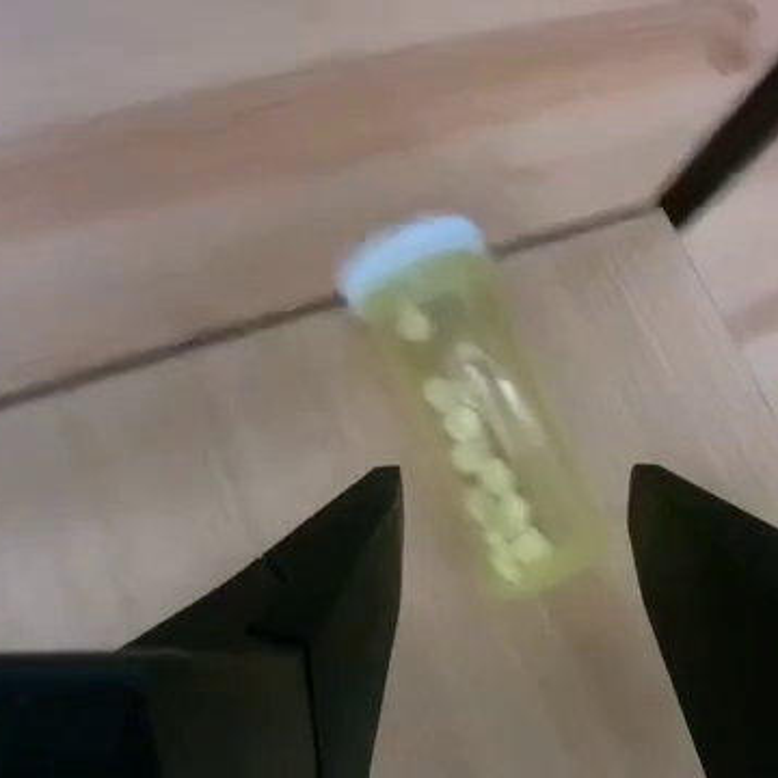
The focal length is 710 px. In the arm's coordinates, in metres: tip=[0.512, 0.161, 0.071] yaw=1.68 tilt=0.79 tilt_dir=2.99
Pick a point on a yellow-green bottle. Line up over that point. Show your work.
Yellow-green bottle: pixel (465, 400)
Spot straight below the gripper: (494, 525)
Gap right in the image ≈ -0.008 m
Gap up in the image ≈ 0.020 m
Image right, in the arm's axes = (cos(yaw), sin(yaw)) = (cos(1.68), sin(1.68)) = (-0.109, 0.994)
Image up, in the arm's axes = (-sin(yaw), cos(yaw)) = (-0.994, -0.109)
Move = gap right × image right + gap up × image up = -0.008 × (-0.109, 0.994) + 0.020 × (-0.994, -0.109) = (-0.019, -0.010) m
Target = tip + move = (0.512, 0.161) + (-0.019, -0.010) = (0.493, 0.151) m
Length of the move = √((-0.019)² + (-0.010)²) = 0.021 m
Already lined up (within 0.02 m)? 0.021 ≥ 0.02, so no
